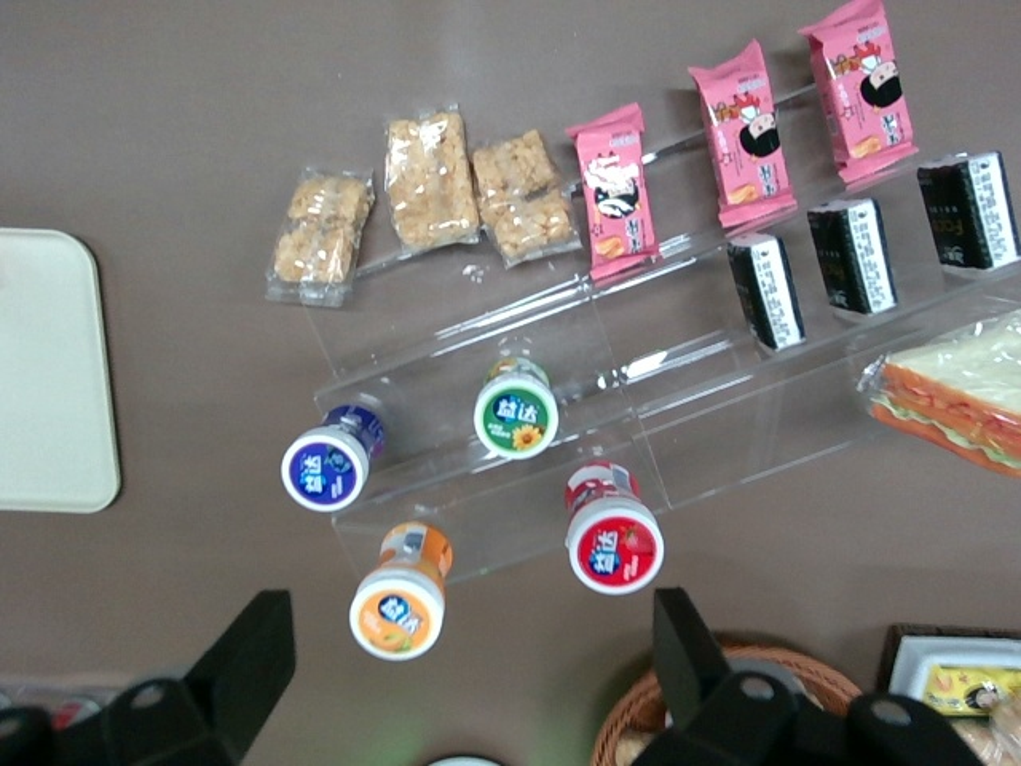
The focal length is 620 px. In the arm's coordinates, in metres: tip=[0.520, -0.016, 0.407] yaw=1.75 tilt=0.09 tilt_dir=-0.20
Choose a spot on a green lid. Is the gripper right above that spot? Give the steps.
Green lid: pixel (516, 409)
Spot straight below the gripper: (516, 385)
Error right in the picture: about -0.001 m
Error up in the picture: about -0.015 m
Picture right, in the arm's axes = (cos(yaw), sin(yaw)) = (cos(1.75), sin(1.75)) = (-0.178, 0.984)
Picture up, in the arm's axes = (-sin(yaw), cos(yaw)) = (-0.984, -0.178)
Move = error right * picture right + error up * picture up = -0.001 * (-0.178, 0.984) + (-0.015) * (-0.984, -0.178) = (0.015, 0.002) m
New position = tip + move = (0.520, -0.016) + (0.015, 0.002) = (0.535, -0.014) m
Length of the move = sqrt(0.015^2 + 0.002^2) = 0.015 m
Lined up (within 0.02 m)? 0.015 < 0.02, so yes
